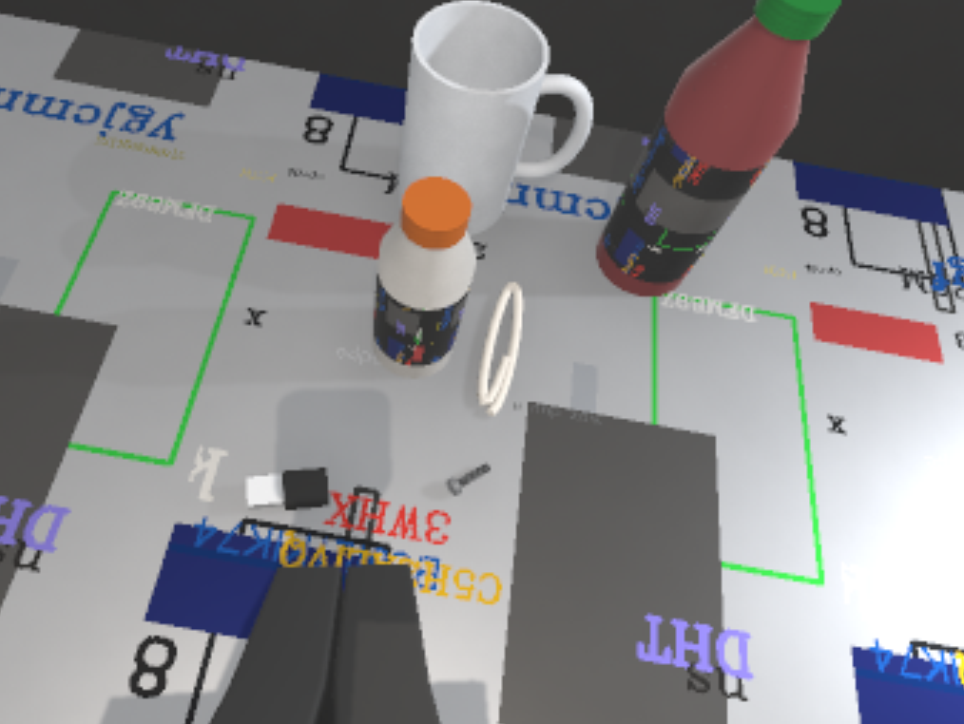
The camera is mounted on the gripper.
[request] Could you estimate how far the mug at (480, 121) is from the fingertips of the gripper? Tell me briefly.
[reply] approx 32.0 cm
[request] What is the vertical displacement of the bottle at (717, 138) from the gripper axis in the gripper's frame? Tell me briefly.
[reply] That's 4.1 cm up, gripper frame.
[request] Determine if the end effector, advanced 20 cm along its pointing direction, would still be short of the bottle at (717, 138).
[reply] yep
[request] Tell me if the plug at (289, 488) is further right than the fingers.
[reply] nope
